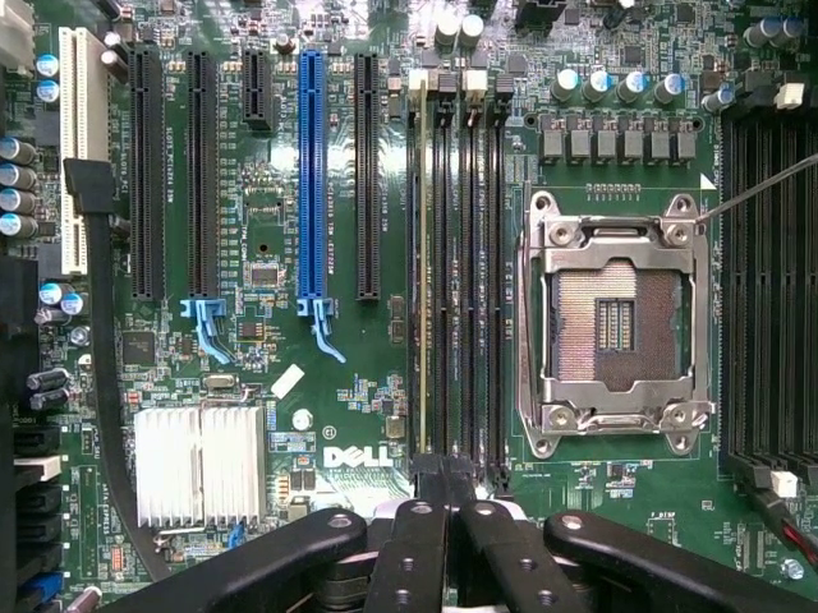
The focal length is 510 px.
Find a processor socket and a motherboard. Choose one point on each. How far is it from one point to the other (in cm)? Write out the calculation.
Processor socket: at (611, 287), depth ≈ 19.3 cm
Motherboard: at (367, 235), depth ≈ 18.9 cm
Difference across the image ≈ 9.5 cm
Depth difference = 19.3 − 18.9 = 0.4 cm
Straight-line distance = √(difference across the image² + depth difference²) = √(9.5² + 0.4²) = 9.5 cm
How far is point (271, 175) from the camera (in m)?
0.189
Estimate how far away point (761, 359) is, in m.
0.197
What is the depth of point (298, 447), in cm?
19.1
